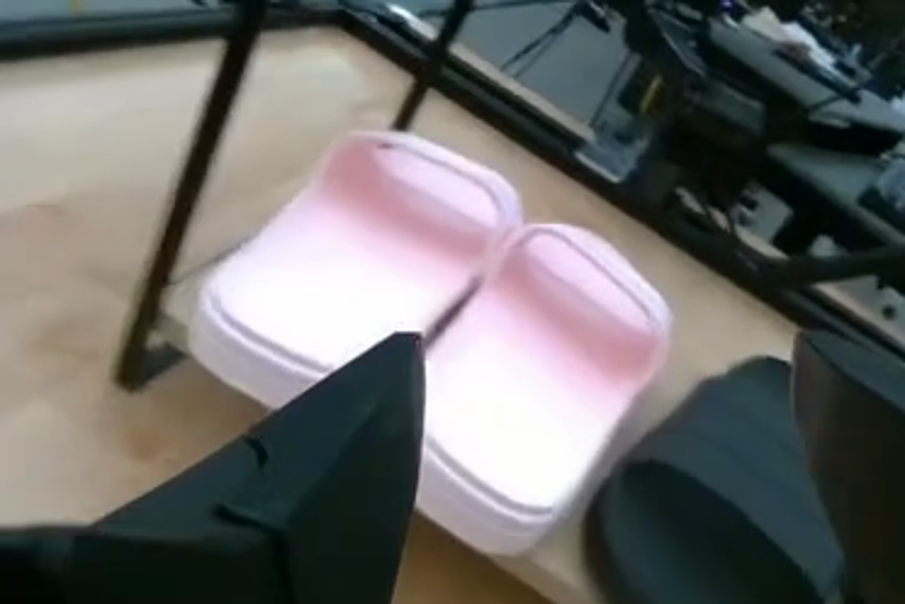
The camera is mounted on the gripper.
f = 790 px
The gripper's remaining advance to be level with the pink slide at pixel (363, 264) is 21.8 cm.
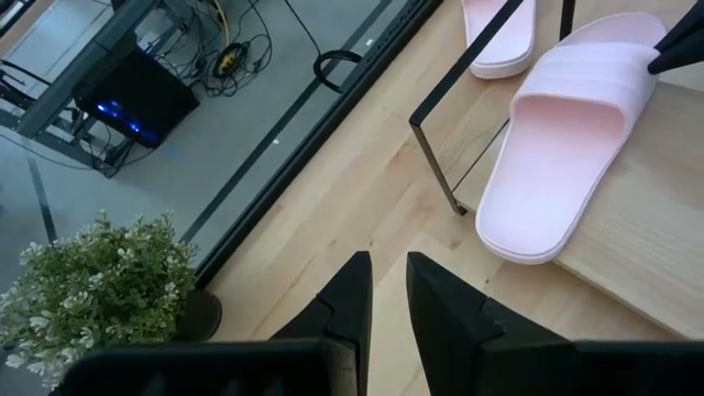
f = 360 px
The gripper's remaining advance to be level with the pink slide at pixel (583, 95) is 20.1 cm.
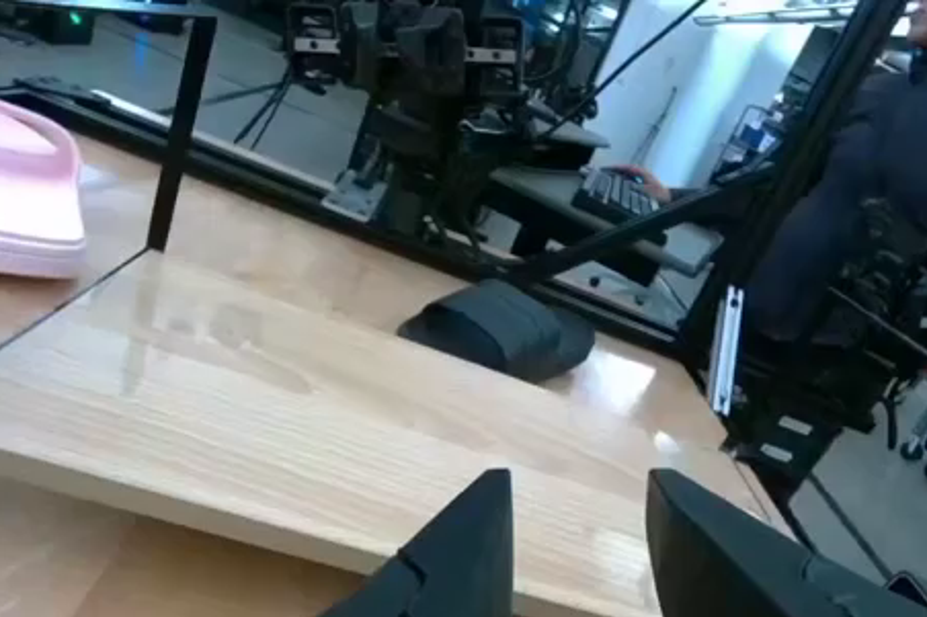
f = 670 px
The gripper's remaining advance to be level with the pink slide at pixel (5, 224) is 27.5 cm.
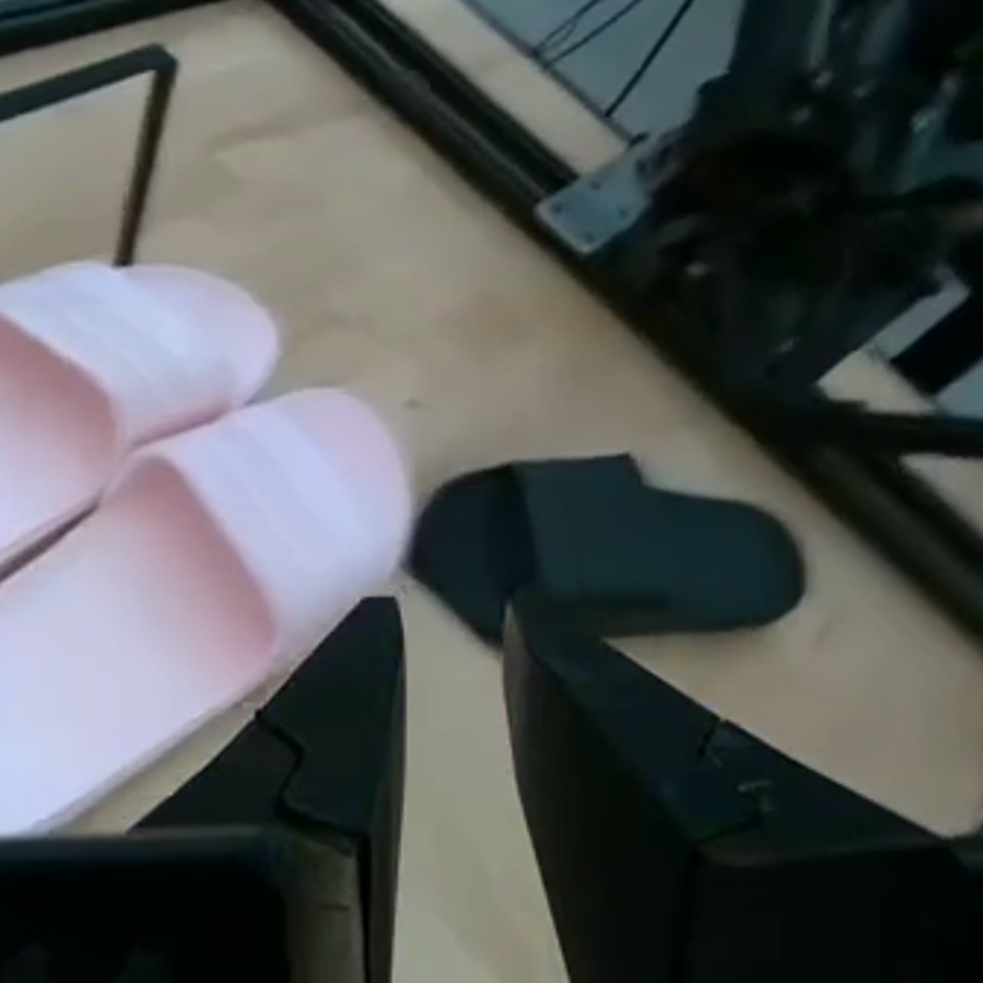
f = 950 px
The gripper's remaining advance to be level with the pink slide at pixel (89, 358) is 24.8 cm.
